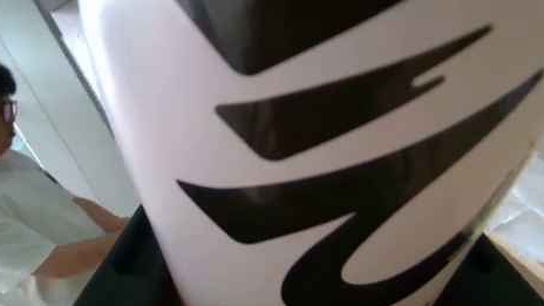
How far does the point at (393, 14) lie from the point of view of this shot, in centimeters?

Close to 4.3 cm.

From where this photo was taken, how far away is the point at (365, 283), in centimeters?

Depth: 6.3 cm.

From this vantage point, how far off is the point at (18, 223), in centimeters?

Approximately 82.4 cm.

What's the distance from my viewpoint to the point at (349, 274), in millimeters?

Estimated at 62 mm.

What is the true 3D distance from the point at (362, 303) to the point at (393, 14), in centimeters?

Just about 4.8 cm.

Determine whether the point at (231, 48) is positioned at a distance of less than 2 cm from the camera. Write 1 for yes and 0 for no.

0

